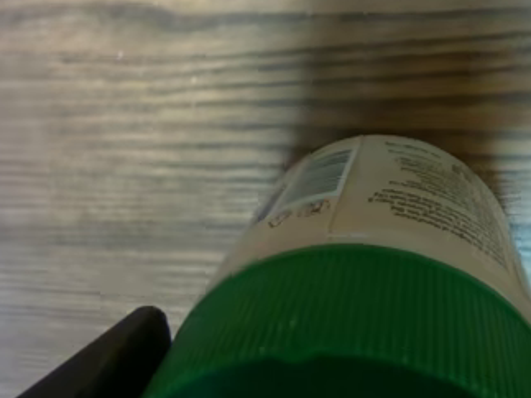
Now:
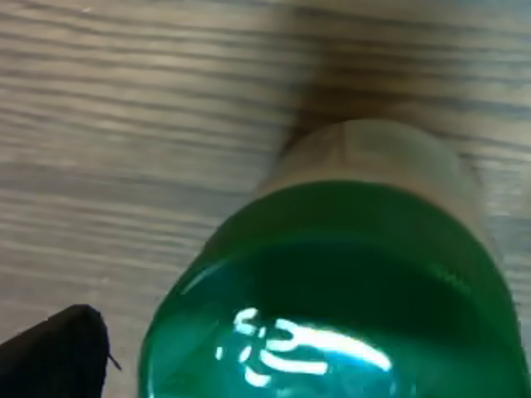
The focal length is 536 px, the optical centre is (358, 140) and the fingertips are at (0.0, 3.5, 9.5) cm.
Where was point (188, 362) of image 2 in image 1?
out of view
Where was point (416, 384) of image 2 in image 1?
out of view
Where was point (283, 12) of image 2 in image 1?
[324, 22]
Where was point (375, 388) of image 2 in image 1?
out of view
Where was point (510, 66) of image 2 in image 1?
out of view
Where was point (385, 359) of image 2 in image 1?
out of view
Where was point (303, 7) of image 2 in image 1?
[345, 13]
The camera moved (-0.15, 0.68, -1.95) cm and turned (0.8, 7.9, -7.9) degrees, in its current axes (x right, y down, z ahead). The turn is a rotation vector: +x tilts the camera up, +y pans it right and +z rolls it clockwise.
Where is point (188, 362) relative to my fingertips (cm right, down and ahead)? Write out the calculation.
In image 1: out of view, so can't triangulate
Depth by eye ≈ 8.0 cm
Right of the camera = (x − centre x) × depth / focal length = (188 − 358) × 8.0 / 536 = -2.5 cm
Down from the camera = (y − centre y) × depth / focal length = (362 − 140) × 8.0 / 536 = 3.3 cm
Offset = (right, down, depth) − fingertips = (-2.5, 3.3, 8.0) − (0.0, 3.5, 9.5) = (-2.5, -0.2, -1.5) cm
Would closing now pinch that exact spot? maybe
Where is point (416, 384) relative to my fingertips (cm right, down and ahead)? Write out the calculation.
In image 1: out of view, so can't triangulate
Depth by eye ≈ 7.7 cm
Right of the camera = (x − centre x) × depth / focal length = (416 − 358) × 7.7 / 536 = 0.8 cm
Down from the camera = (y − centre y) × depth / focal length = (384 − 140) × 7.7 / 536 = 3.5 cm
Offset = (right, down, depth) − fingertips = (0.8, 3.5, 7.7) − (0.0, 3.5, 9.5) = (0.8, 0.0, -1.8) cm
Would closing now pinch that exact spot? yes
